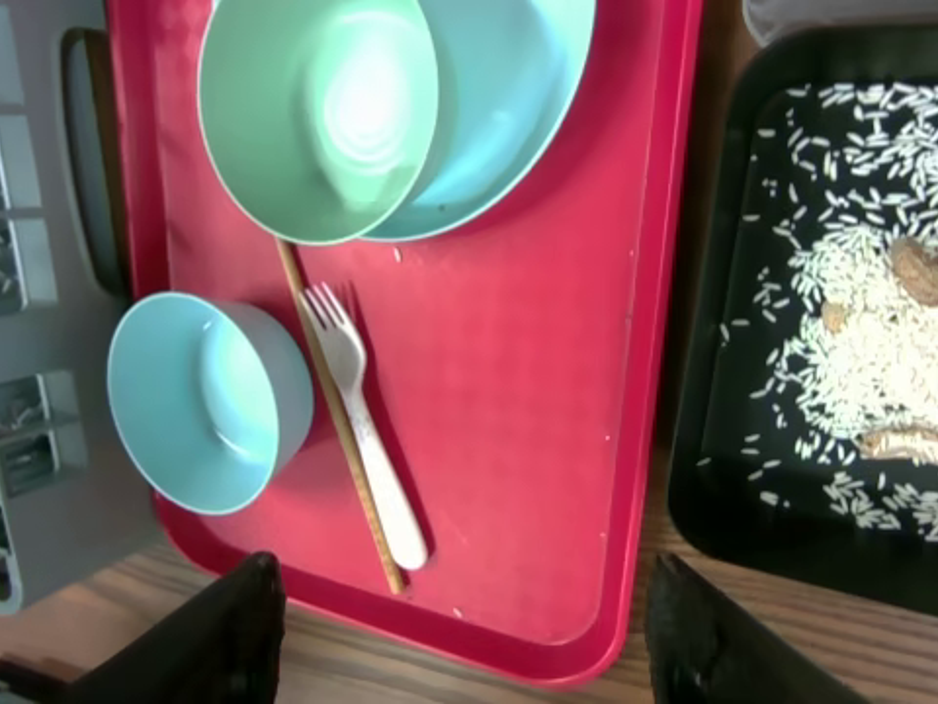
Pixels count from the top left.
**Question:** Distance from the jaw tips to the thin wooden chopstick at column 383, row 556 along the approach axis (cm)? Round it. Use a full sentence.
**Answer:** Depth-wise, along the approach, the thin wooden chopstick at column 383, row 556 lies in front of the fingers by 20 cm.

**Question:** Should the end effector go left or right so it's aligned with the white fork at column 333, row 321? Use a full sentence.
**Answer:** In the photo, the white fork at column 333, row 321 is found to the left of the gripper.

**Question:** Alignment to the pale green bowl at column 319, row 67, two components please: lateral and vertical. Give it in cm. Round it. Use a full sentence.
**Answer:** The lateral and vertical move bringing the gripper in line with the pale green bowl at column 319, row 67 is 7 cm left and 7 cm up.

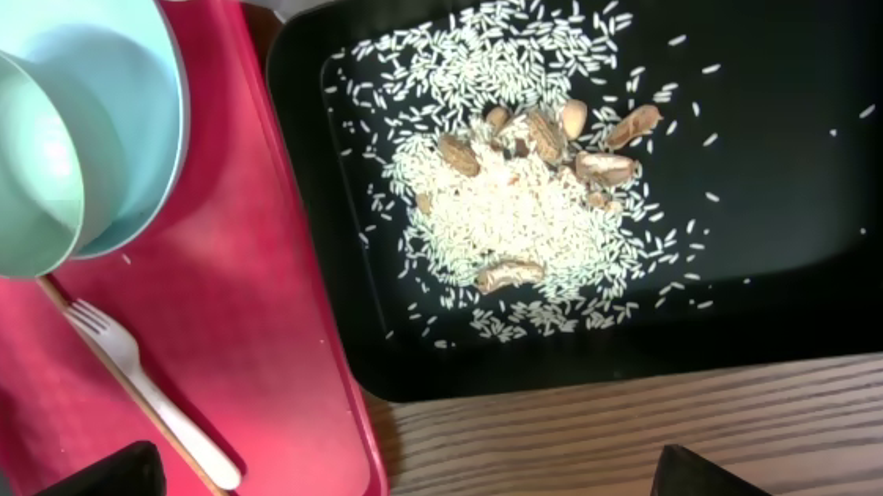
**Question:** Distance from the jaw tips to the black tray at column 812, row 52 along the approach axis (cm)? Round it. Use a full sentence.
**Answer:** Depth-wise, along the approach, the black tray at column 812, row 52 lies in front of the fingers by 16 cm.

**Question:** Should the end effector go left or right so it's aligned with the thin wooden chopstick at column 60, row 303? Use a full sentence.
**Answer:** In the photo, the thin wooden chopstick at column 60, row 303 is found to the left of the gripper.

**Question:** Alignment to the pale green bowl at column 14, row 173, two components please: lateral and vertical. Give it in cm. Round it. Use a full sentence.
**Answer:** The lateral and vertical move bringing the gripper in line with the pale green bowl at column 14, row 173 is 24 cm left and 0 cm up.

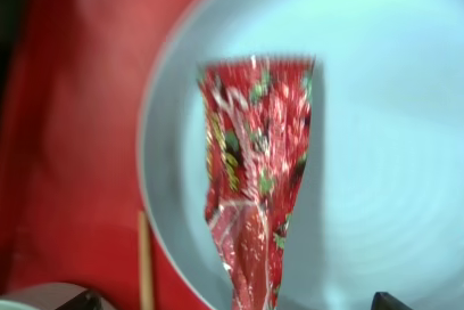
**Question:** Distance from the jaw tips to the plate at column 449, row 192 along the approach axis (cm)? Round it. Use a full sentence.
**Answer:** Depth-wise, along the approach, the plate at column 449, row 192 lies in front of the fingers by 7 cm.

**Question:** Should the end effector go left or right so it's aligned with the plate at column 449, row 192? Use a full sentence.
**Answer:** In the photo, the plate at column 449, row 192 is found to the right of the gripper.

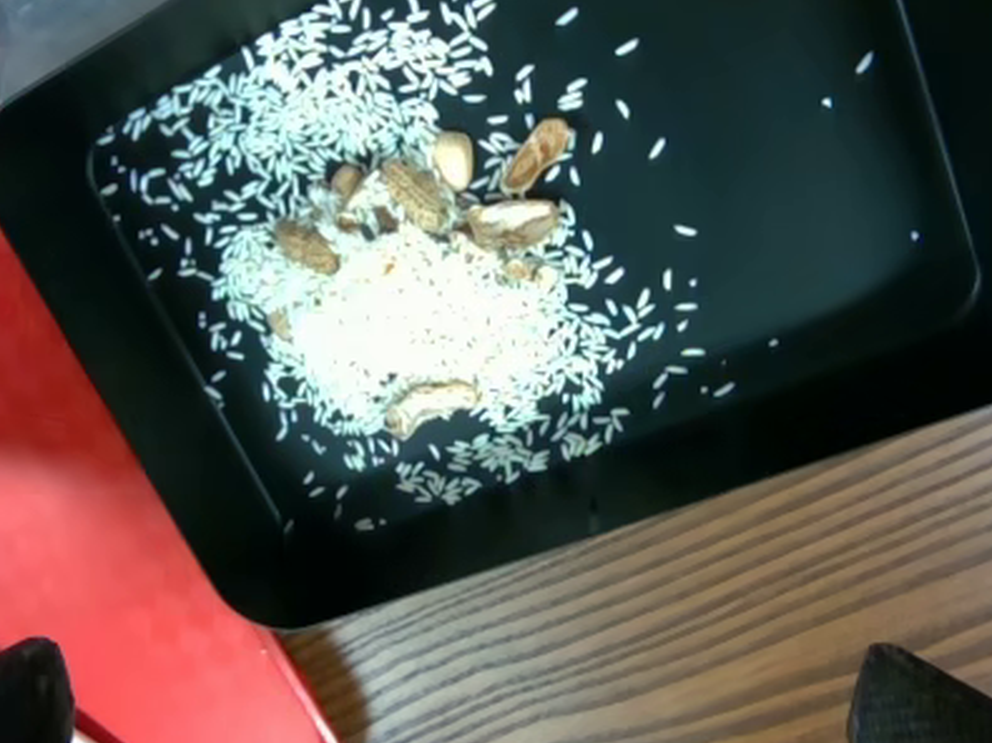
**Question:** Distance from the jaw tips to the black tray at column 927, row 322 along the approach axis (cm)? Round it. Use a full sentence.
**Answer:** Depth-wise, along the approach, the black tray at column 927, row 322 lies in front of the fingers by 16 cm.

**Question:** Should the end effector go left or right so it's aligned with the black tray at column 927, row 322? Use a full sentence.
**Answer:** In the photo, the black tray at column 927, row 322 is found to the right of the gripper.

